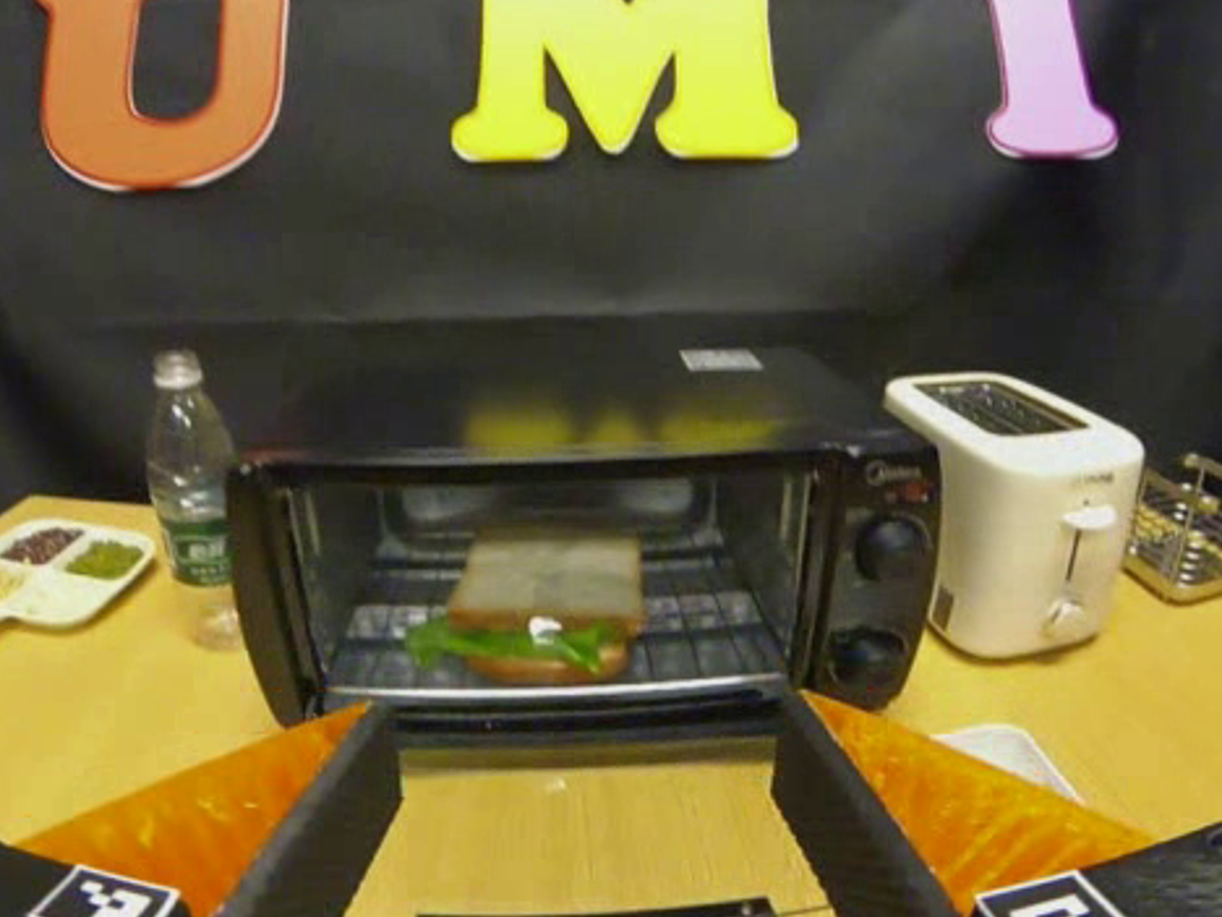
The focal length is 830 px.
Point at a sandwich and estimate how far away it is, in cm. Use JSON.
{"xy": [541, 615], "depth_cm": 39.5}
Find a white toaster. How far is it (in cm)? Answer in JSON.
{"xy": [1040, 463], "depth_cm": 41.1}
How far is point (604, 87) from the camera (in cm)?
75.8
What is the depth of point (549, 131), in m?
0.759
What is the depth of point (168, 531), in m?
0.462
